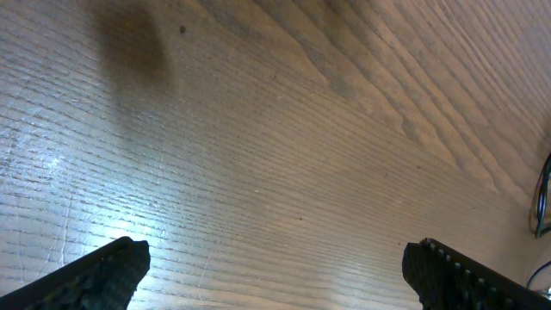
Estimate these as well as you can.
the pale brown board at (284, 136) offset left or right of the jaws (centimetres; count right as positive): 0.5
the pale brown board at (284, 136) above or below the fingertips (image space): above
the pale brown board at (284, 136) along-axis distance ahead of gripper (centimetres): 10.1
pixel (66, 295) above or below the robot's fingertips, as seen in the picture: below
